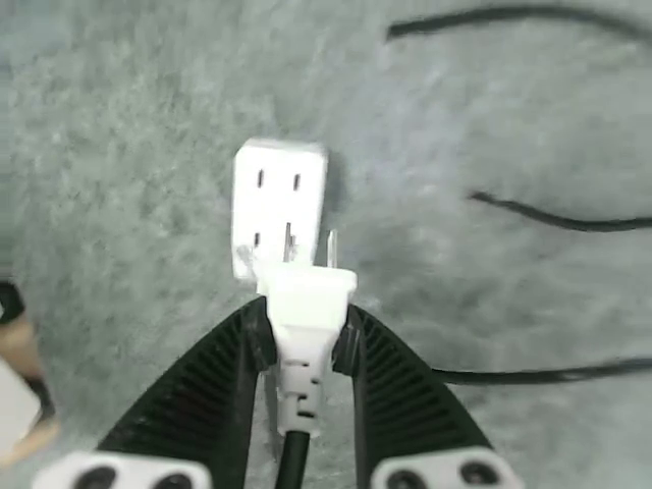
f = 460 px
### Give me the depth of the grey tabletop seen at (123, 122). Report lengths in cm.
16.9

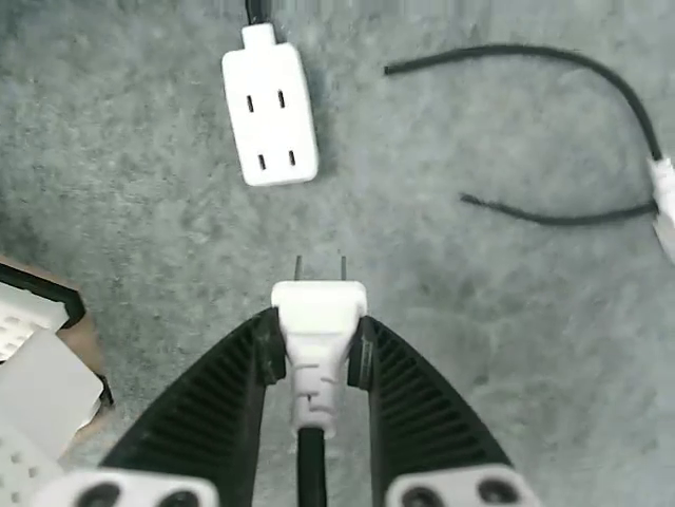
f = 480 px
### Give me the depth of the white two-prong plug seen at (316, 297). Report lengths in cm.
13.5

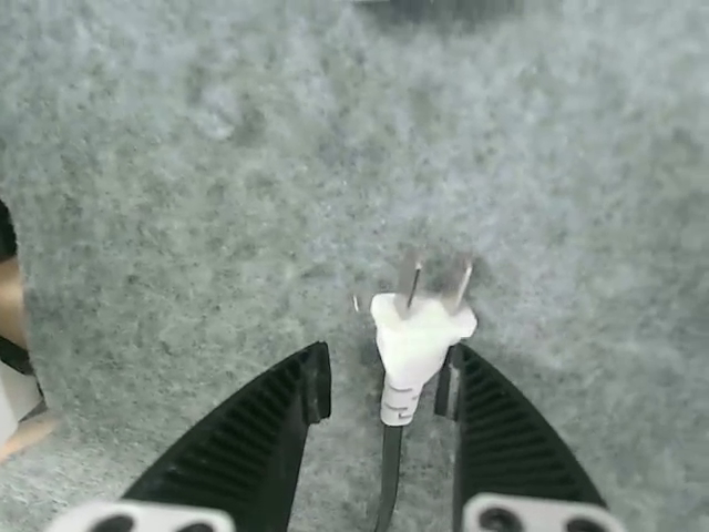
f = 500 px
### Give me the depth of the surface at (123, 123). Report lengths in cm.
13.2

